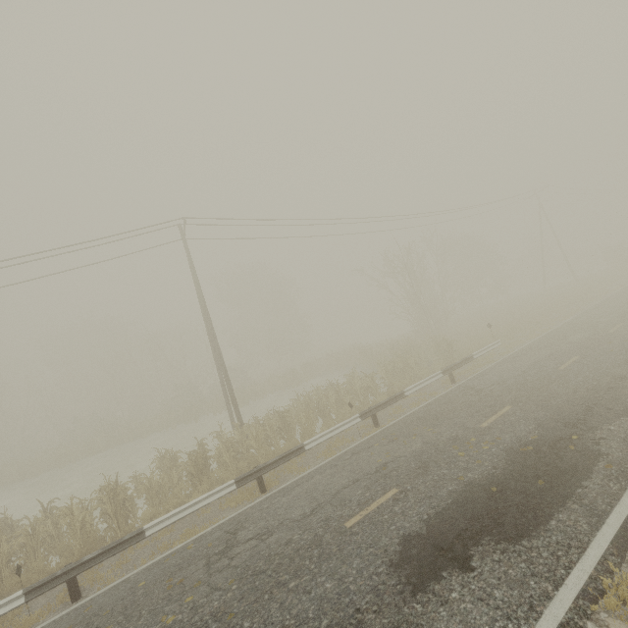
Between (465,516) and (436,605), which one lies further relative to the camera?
(465,516)

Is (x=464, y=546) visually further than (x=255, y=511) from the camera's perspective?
No

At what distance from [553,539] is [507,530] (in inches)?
25.3

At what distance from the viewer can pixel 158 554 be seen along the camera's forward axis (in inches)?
335

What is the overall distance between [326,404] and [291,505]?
8.22 m

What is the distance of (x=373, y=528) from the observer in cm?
641

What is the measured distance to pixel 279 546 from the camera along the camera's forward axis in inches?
269

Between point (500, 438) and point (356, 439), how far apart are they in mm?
5295

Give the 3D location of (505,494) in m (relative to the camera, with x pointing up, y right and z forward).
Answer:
(-3.57, 3.80, 6.23)

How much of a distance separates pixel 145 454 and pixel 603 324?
1180 inches

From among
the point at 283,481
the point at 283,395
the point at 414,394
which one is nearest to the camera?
the point at 283,481

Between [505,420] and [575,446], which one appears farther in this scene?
[505,420]

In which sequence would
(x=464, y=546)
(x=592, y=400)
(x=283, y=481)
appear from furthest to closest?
(x=283, y=481)
(x=592, y=400)
(x=464, y=546)

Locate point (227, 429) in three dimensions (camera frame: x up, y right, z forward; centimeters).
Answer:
(-846, -637, 2303)

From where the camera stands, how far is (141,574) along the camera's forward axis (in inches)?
299

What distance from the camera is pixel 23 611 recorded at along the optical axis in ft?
26.2

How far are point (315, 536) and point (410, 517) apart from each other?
207 cm

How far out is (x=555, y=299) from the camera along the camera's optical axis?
2784 centimetres

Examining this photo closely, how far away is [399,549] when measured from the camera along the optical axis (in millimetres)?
5668

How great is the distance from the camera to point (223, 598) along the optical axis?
5848 mm
